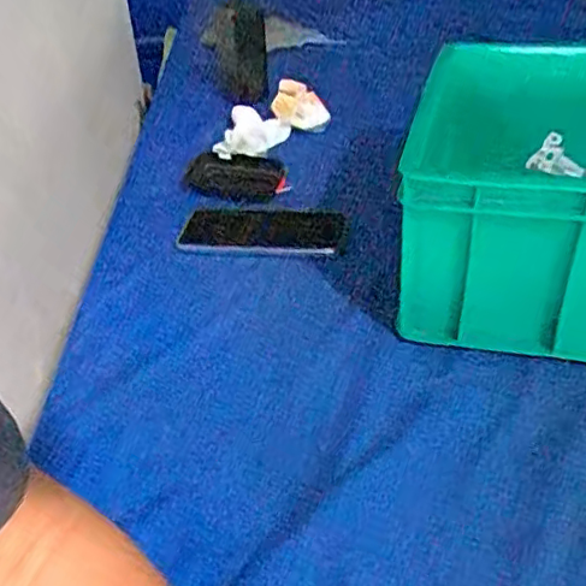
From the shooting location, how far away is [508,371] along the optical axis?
1.696 ft

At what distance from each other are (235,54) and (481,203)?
0.629m

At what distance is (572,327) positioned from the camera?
51.4 centimetres

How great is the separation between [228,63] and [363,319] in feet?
1.869

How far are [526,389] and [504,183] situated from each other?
0.525 feet

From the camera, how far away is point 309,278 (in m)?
0.614

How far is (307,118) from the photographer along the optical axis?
900mm

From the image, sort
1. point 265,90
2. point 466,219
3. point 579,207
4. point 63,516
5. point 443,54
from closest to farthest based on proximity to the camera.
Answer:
point 63,516 < point 579,207 < point 466,219 < point 443,54 < point 265,90

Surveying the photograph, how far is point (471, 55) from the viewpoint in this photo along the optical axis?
722 mm

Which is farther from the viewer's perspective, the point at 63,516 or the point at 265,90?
the point at 265,90

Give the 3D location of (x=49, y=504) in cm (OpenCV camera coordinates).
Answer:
(-11.9, 10.4, 32.4)

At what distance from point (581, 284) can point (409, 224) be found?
0.126m

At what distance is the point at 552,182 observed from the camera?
438mm

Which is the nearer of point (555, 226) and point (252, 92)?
point (555, 226)

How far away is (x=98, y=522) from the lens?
330 millimetres

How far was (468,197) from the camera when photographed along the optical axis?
1.507 ft

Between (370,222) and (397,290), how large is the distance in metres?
0.061

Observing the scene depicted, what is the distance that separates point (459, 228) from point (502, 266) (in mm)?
45

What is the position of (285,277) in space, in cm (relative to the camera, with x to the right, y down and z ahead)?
(-0.7, -1.4, 62.8)

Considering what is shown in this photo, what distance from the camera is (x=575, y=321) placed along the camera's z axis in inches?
20.05

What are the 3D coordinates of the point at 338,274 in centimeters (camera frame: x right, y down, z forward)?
(4.0, -1.6, 59.7)

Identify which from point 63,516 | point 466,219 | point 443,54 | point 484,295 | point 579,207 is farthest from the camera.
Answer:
point 443,54
